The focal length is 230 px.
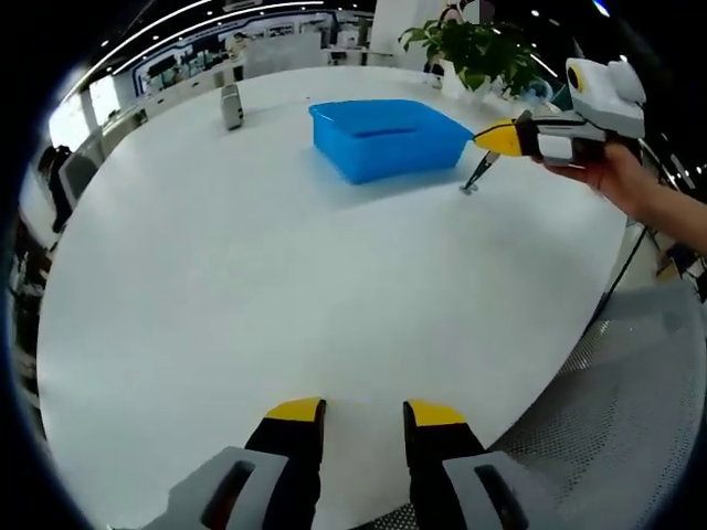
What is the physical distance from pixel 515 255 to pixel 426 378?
0.156 metres

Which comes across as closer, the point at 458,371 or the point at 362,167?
the point at 458,371

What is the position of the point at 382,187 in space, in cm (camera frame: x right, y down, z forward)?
(1.6, -10.1, 21.9)

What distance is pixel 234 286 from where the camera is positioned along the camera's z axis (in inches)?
6.01

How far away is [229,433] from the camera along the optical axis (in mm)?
106

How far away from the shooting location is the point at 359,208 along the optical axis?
7.91 inches

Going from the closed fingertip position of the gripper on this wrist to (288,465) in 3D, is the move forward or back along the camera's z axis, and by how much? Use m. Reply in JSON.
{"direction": "back", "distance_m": 0.061}

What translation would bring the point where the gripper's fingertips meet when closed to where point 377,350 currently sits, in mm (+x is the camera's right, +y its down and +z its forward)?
(3, -18, 29)

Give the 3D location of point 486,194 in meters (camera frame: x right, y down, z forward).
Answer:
(0.146, -0.113, 0.241)

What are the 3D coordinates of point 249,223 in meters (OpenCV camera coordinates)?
(-0.103, -0.056, 0.181)

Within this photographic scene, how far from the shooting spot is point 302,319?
0.148 m

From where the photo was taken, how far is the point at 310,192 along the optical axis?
0.205 metres

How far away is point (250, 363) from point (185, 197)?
0.703 ft

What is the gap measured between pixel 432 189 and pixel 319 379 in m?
0.212

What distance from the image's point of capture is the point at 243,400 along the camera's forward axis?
118 mm

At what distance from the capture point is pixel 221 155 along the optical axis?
235 millimetres

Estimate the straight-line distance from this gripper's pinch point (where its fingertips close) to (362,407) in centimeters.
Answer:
1.8

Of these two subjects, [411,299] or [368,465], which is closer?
[368,465]

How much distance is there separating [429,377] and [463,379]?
26 mm

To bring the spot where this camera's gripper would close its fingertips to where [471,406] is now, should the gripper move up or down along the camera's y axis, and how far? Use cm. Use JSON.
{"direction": "down", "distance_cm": 2.2}

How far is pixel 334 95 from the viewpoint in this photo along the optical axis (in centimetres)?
37.2

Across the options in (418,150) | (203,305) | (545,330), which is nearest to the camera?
(203,305)

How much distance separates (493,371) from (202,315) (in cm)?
21.5

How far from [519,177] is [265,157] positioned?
0.378 metres

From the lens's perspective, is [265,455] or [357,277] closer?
[265,455]

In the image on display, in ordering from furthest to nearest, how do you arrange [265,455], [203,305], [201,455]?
1. [203,305]
2. [201,455]
3. [265,455]

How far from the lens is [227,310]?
0.471 ft
